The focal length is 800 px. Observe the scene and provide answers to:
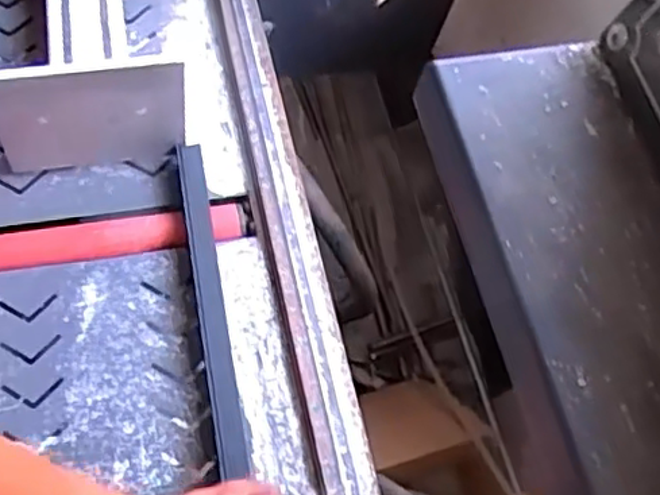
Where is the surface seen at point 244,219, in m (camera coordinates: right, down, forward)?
(-0.089, -0.030, 0.826)

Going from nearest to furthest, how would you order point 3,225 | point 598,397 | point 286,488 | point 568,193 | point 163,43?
point 598,397 < point 568,193 < point 286,488 < point 3,225 < point 163,43

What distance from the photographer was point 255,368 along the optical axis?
754 millimetres

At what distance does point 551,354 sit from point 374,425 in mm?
1069

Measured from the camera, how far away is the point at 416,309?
61.90 inches

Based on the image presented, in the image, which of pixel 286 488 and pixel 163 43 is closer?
pixel 286 488

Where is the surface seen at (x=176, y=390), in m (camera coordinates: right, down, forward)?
(-0.144, 0.134, 0.732)

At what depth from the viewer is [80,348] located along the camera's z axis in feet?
2.41

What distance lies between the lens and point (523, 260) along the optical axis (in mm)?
278

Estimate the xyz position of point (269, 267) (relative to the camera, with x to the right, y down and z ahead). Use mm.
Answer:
(-62, 20, 800)

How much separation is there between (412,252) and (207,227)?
2.714 feet

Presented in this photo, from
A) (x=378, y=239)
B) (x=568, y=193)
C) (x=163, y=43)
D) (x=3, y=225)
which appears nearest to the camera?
(x=568, y=193)

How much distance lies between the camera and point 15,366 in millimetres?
713

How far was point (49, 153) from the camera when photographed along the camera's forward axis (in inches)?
30.56

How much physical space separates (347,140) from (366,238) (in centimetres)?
21.3

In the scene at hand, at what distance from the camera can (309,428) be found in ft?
2.37

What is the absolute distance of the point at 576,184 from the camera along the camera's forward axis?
296mm

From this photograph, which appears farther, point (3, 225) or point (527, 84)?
point (3, 225)

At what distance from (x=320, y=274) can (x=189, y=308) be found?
5.47 inches

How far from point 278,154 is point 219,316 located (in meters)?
0.21

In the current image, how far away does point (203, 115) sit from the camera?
2.849 ft

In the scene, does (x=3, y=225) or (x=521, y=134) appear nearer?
(x=521, y=134)

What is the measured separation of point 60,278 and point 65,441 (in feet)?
0.54
